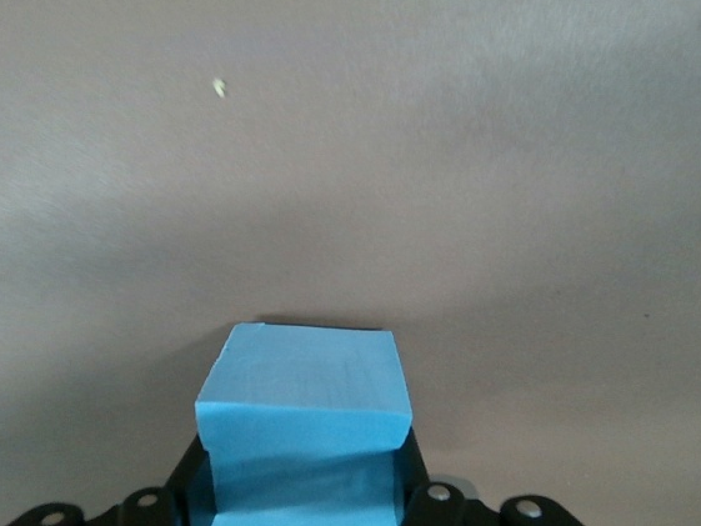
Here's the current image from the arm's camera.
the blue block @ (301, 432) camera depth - 135 millimeters
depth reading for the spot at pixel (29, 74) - 170 millimeters
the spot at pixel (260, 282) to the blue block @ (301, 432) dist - 73 millimeters
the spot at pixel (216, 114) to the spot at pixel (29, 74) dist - 68 millimeters
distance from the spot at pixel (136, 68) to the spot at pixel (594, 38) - 163 millimeters
